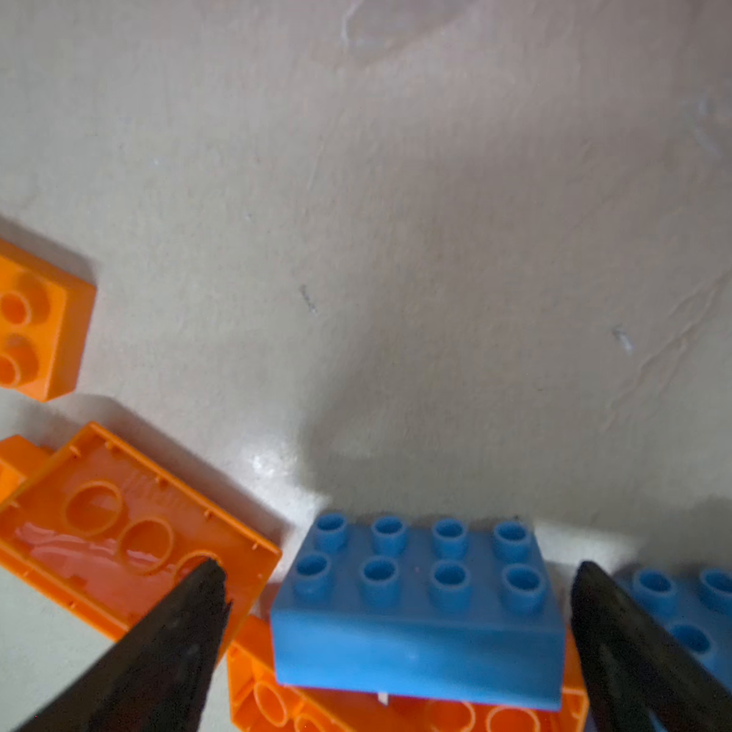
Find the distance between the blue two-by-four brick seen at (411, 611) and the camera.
I'd estimate 3.6 inches.

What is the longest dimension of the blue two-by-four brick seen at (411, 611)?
Roughly 2.5 inches.

